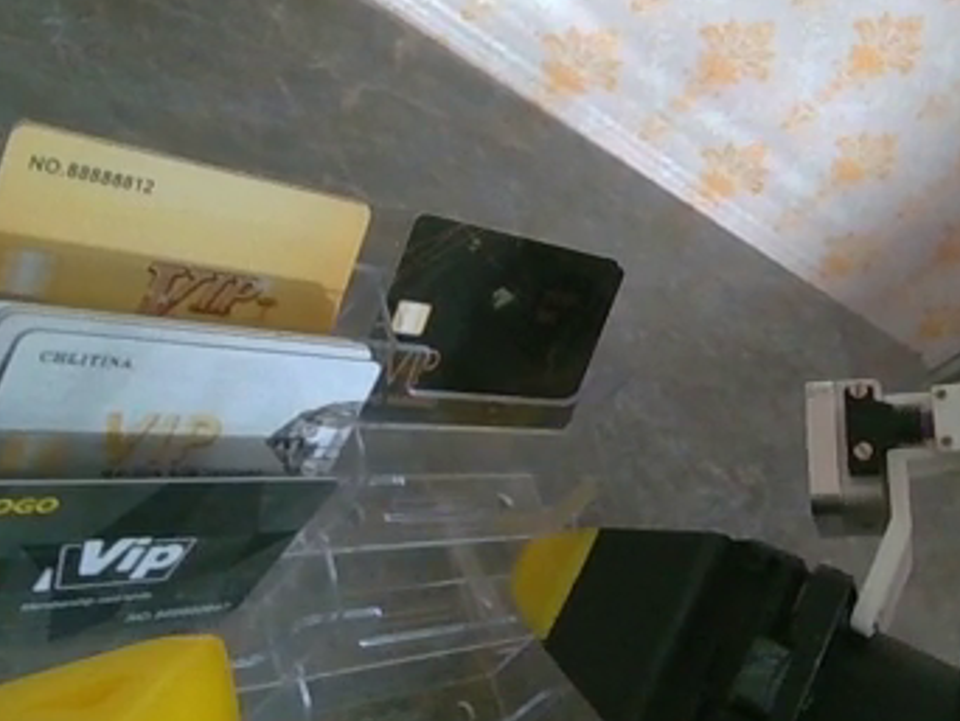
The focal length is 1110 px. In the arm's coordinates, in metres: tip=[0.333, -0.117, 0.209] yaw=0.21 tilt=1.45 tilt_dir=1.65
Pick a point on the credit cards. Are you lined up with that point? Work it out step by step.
Credit cards: pixel (133, 396)
Going straight down, the gripper lands: below the image
Error right in the image ≈ -0.020 m
Error up in the image ≈ 0.103 m
Image right, in the arm's axes = (cos(yaw), sin(yaw)) = (cos(0.21), sin(0.21)) = (0.978, 0.208)
Image up, in the arm's axes = (-sin(yaw), cos(yaw)) = (-0.208, 0.978)
Move = error right * image right + error up * image up = -0.020 * (0.978, 0.208) + 0.103 * (-0.208, 0.978) = (-0.041, 0.097) m
Target = tip + move = (0.333, -0.117) + (-0.041, 0.097) = (0.292, -0.020) m
Distance to move = sqrt((-0.041)^2 + 0.097^2) = 0.105 m
Lined up (within 0.02 m)? 0.105 >= 0.02, so no
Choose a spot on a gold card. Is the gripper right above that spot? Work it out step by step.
Gold card: pixel (172, 228)
Going straight down, the gripper lands: below the image
Error right in the image ≈ -0.032 m
Error up in the image ≈ 0.132 m
Image right, in the arm's axes = (cos(yaw), sin(yaw)) = (cos(0.21), sin(0.21)) = (0.978, 0.208)
Image up, in the arm's axes = (-sin(yaw), cos(yaw)) = (-0.208, 0.978)
Move = error right * image right + error up * image up = -0.032 * (0.978, 0.208) + 0.132 * (-0.208, 0.978) = (-0.059, 0.122) m
Target = tip + move = (0.333, -0.117) + (-0.059, 0.122) = (0.274, 0.005) m
Distance to move = sqrt((-0.059)^2 + 0.122^2) = 0.136 m
Lined up (within 0.02 m)? 0.136 >= 0.02, so no
